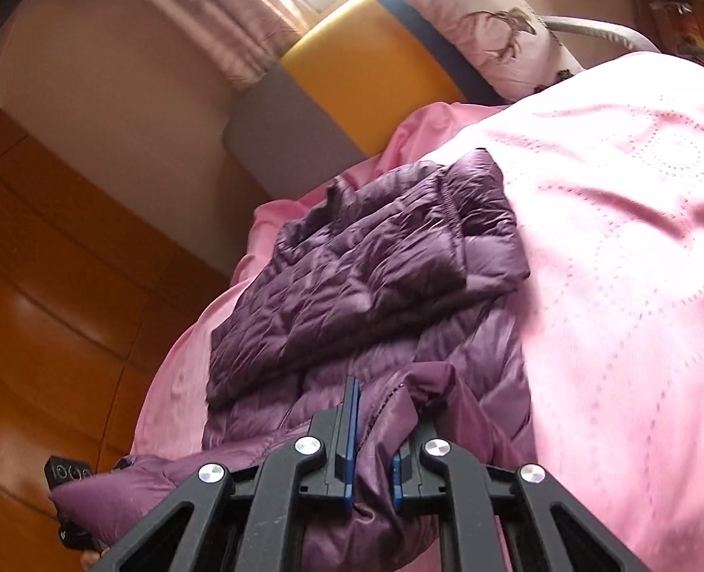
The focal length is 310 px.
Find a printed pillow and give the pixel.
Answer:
[499, 35]

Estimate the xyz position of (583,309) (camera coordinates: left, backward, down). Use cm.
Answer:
(-15.0, -16.1, 1.2)

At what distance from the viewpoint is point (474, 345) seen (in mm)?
194

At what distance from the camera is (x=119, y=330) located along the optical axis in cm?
105.8

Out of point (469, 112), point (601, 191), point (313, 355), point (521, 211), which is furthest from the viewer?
point (469, 112)

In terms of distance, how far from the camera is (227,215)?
4.885 feet

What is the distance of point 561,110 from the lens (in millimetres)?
266

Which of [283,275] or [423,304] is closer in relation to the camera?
[423,304]

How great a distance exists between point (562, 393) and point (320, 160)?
1022 millimetres

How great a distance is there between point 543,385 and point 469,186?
0.611ft

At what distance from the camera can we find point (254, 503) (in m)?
0.053

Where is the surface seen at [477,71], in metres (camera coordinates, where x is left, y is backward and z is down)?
(-0.357, -0.706, -0.649)

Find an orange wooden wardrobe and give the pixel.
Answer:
[40, 277]

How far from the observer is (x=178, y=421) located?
575 mm

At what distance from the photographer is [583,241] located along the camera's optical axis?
18.7 cm

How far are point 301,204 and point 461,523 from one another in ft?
3.566

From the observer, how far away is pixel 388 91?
0.838 metres

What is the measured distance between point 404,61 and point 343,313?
892 millimetres
